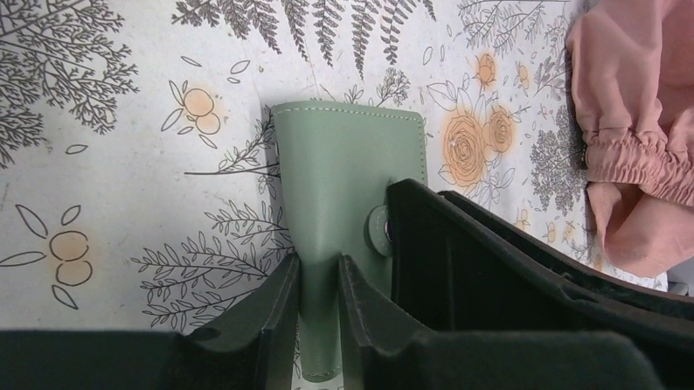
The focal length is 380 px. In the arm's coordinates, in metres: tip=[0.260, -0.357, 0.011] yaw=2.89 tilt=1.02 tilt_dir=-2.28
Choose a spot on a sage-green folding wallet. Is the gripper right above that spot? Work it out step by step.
Sage-green folding wallet: pixel (350, 146)
Spot straight below the gripper: (319, 261)
Gap right in the picture ≈ 0.008 m
Gap up in the picture ≈ 0.044 m
Picture right, in the arm's axes = (cos(yaw), sin(yaw)) = (cos(2.89), sin(2.89)) = (-0.969, 0.249)
Picture up, in the arm's axes = (-sin(yaw), cos(yaw)) = (-0.249, -0.969)
Move = gap right × picture right + gap up × picture up = 0.008 × (-0.969, 0.249) + 0.044 × (-0.249, -0.969) = (-0.019, -0.041) m
Target = tip + move = (0.260, -0.357) + (-0.019, -0.041) = (0.241, -0.398) m
Distance to move = √((-0.019)² + (-0.041)²) = 0.045 m
Lined up (within 0.02 m)? 0.045 ≥ 0.02, so no
